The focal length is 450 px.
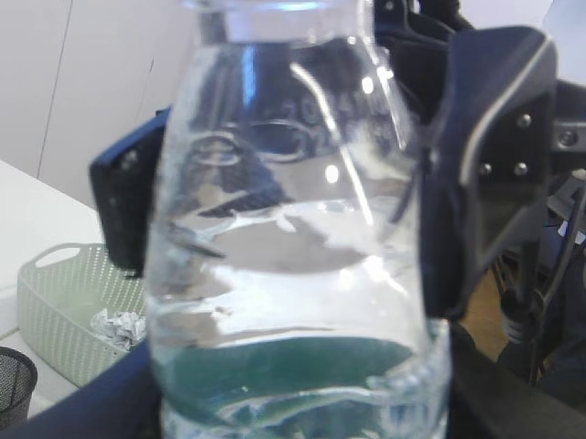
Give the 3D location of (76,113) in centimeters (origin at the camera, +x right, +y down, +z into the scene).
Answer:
(-64.0, -26.6, 133.8)

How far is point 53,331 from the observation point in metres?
0.51

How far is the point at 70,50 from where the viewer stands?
1.21 meters

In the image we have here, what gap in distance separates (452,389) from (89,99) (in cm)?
147.1

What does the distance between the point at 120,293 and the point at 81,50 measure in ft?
2.87

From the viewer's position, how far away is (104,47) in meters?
1.32

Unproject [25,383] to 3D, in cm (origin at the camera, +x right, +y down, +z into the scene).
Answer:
(-24.3, 16.3, 41.1)

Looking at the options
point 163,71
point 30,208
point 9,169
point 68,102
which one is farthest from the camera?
point 163,71

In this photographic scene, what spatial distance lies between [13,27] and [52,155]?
1.328 feet

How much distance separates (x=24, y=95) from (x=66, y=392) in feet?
2.94

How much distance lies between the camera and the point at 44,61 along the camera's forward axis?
115.2cm

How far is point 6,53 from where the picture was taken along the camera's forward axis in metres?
1.05

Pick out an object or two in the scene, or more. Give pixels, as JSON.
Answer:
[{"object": "small clear plastic water bottle", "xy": [285, 275]}, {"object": "dark green label", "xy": [285, 367]}]

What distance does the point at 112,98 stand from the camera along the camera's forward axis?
1447 millimetres

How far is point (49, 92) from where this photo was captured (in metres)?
1.21

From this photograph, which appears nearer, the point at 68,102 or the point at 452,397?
the point at 452,397

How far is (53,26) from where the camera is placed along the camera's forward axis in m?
1.13

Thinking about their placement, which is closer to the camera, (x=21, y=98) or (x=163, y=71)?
(x=21, y=98)
